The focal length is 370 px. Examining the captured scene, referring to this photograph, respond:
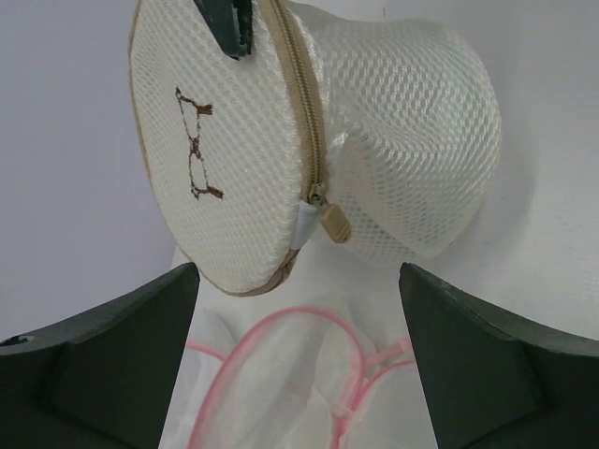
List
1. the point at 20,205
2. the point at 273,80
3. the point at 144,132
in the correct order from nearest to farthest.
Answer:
the point at 273,80
the point at 144,132
the point at 20,205

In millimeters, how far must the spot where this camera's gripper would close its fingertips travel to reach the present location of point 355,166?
53

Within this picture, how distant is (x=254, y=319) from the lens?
1.428 ft

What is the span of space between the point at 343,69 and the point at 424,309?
9.9cm

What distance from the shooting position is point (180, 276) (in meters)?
0.130

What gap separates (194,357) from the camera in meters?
0.430

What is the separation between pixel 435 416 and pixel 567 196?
0.194 meters

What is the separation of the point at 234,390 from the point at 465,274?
7.94 inches

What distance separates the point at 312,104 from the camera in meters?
0.128

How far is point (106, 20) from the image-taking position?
51.6 cm

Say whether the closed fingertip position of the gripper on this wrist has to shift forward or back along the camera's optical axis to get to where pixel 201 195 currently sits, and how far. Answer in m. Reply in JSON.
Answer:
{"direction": "forward", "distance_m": 0.035}

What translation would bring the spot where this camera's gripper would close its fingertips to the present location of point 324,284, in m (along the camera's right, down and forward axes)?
(0.023, 0.037, 0.219)

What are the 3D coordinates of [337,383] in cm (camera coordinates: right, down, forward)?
(2.7, 11.9, 28.5)

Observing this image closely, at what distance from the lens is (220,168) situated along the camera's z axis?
0.542 feet

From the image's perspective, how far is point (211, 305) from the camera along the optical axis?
508 mm

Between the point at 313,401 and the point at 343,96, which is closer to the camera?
the point at 343,96

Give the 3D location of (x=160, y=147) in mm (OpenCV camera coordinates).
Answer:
(-81, -47, 208)

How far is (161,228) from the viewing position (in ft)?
1.996

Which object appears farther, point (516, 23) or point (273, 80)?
point (516, 23)

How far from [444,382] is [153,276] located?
581 mm

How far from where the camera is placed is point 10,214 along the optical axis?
0.471 m

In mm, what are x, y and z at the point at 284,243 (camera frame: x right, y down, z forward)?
(-8, 5, 150)

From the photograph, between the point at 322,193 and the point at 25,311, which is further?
the point at 25,311

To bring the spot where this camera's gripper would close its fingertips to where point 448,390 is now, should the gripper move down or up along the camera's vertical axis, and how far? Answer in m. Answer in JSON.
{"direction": "down", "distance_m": 0.028}

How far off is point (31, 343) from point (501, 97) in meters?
0.313

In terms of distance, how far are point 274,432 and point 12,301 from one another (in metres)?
0.410

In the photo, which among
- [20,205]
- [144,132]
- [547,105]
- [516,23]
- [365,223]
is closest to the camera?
[365,223]
